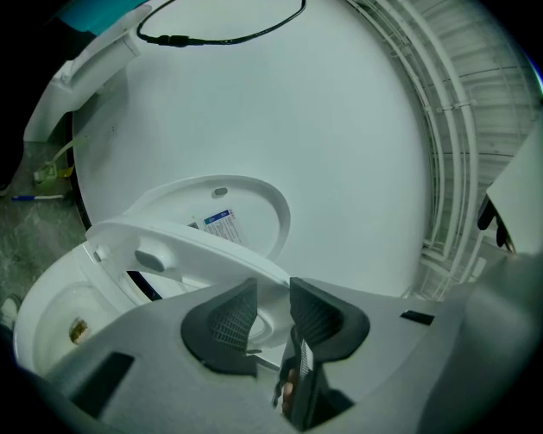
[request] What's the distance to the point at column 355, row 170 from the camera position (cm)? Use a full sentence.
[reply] The depth of the point at column 355, row 170 is 46.0 centimetres.
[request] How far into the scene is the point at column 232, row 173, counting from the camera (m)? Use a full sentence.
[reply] From the viewpoint of this photo, the point at column 232, row 173 is 0.344 metres away.
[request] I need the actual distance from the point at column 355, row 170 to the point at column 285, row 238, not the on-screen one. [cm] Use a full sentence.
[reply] The distance from the point at column 355, row 170 to the point at column 285, row 238 is 39.7 centimetres.
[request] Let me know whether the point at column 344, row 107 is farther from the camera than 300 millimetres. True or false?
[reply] true
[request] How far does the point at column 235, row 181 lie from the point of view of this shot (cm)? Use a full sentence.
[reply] The point at column 235, row 181 has a depth from the camera of 34.3 centimetres.
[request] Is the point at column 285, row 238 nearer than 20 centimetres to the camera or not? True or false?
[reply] false
